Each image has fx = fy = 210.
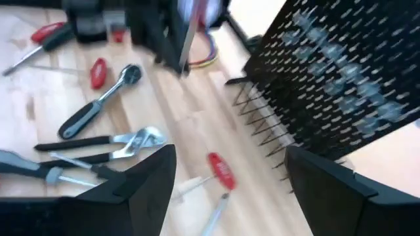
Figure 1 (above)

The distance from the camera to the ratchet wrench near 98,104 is 0.362 m.
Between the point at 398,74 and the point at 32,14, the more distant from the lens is the point at 32,14.
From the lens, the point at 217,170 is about 0.383 m away.
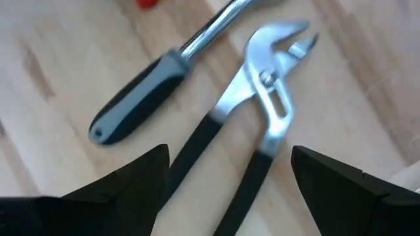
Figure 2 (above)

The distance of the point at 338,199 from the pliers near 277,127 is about 0.076 m.
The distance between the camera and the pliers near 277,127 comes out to 0.146 m.
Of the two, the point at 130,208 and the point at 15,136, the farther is the point at 15,136.
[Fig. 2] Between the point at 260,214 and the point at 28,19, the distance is 0.227 m.
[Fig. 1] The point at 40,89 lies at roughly 0.358 m from the camera.
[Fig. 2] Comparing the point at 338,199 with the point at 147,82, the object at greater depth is the point at 147,82.
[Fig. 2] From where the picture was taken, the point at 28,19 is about 0.160 m away.
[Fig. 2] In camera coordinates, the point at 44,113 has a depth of 0.157 m.
